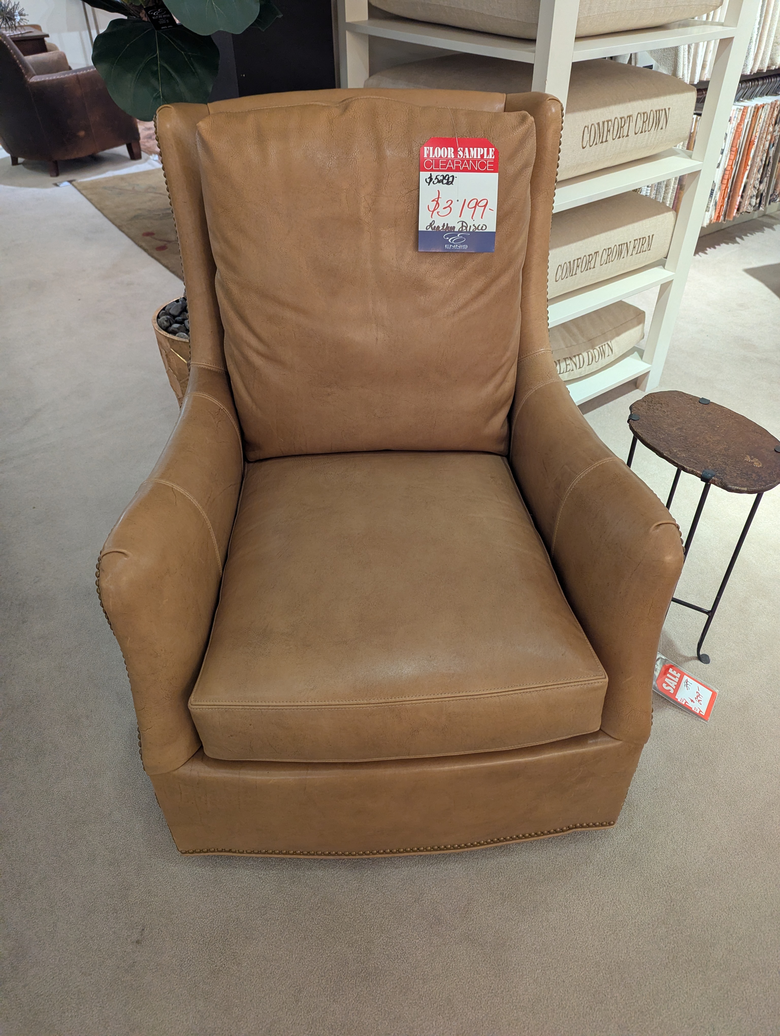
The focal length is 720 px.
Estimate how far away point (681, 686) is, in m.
1.49
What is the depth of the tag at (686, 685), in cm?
149.2
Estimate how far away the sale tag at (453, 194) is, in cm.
117.3
